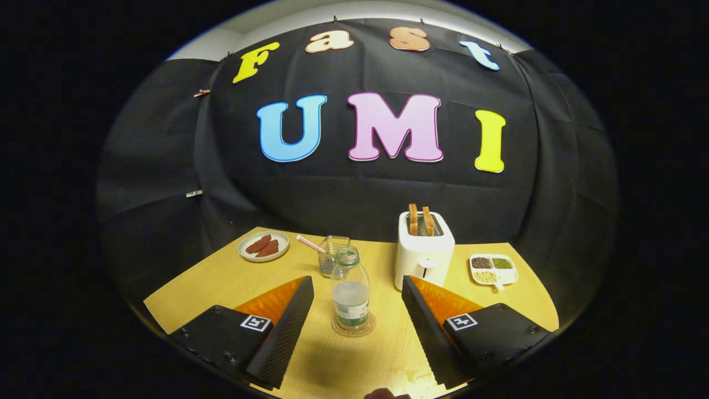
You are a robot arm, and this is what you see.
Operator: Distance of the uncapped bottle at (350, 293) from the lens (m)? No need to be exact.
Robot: 0.22 m
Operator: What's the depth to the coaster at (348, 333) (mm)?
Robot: 272 mm
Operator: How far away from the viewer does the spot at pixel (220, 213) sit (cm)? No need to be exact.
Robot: 83 cm
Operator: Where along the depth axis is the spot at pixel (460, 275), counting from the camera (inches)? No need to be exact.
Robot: 17 in
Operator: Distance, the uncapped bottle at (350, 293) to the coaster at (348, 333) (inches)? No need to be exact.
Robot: 6 in
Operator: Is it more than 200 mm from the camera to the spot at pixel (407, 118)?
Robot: yes
